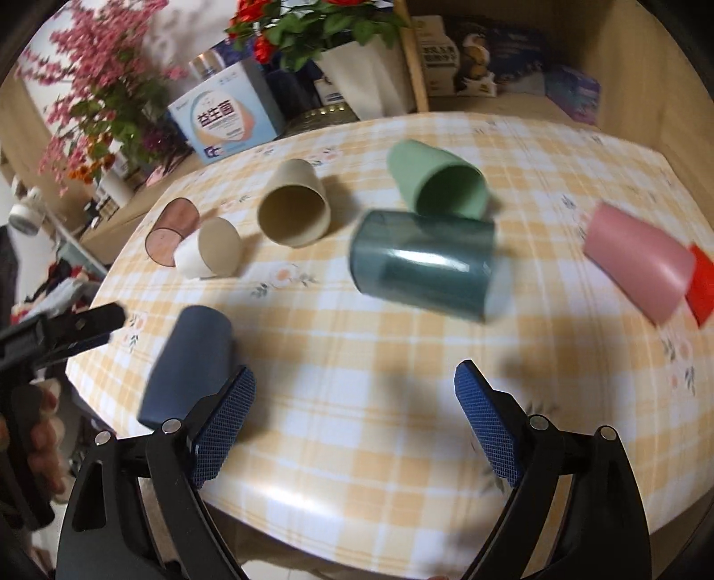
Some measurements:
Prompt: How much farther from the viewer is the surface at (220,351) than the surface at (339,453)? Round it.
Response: 0.03 m

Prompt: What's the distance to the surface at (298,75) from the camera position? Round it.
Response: 0.55 m

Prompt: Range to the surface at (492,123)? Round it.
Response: 0.35 m

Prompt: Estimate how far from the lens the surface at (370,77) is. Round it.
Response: 0.37 m

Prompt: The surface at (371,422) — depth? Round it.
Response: 0.17 m

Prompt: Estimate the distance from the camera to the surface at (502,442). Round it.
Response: 0.07 m

